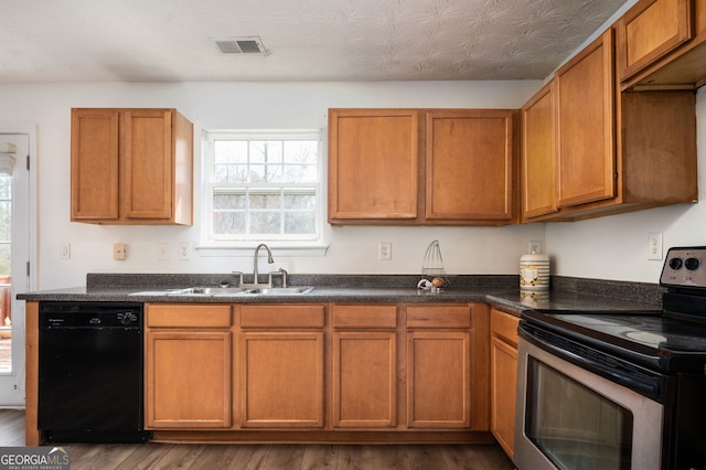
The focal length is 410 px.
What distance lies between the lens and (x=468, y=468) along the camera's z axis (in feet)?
7.13

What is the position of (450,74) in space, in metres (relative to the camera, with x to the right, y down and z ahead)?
(0.70, -1.15, 2.92)

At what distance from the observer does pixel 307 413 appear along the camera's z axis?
93.6 inches

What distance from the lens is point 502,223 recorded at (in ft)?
9.04

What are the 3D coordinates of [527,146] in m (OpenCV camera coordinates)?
(1.10, -0.56, 2.58)

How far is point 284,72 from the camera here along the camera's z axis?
289 cm

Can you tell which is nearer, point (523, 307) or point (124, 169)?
point (523, 307)

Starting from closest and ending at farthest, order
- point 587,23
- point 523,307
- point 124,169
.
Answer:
point 523,307
point 587,23
point 124,169

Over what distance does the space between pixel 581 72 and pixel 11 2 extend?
2.89 metres

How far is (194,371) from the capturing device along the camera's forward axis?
7.80 ft

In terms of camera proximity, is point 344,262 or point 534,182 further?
point 344,262

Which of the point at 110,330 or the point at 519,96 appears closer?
the point at 110,330

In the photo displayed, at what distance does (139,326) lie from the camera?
7.78ft

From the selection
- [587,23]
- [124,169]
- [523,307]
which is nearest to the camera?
[523,307]

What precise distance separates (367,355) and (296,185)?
4.57 feet

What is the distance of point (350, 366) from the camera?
2389 mm

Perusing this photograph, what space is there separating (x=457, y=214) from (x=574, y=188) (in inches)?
31.8

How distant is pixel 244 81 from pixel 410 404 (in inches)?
99.0

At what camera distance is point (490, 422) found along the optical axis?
2.38 m

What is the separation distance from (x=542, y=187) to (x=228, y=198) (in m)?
2.19

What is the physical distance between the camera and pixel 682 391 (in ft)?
3.20

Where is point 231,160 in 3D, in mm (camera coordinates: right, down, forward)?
(-936, -572, 3137)

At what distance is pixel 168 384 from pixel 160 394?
0.24 feet
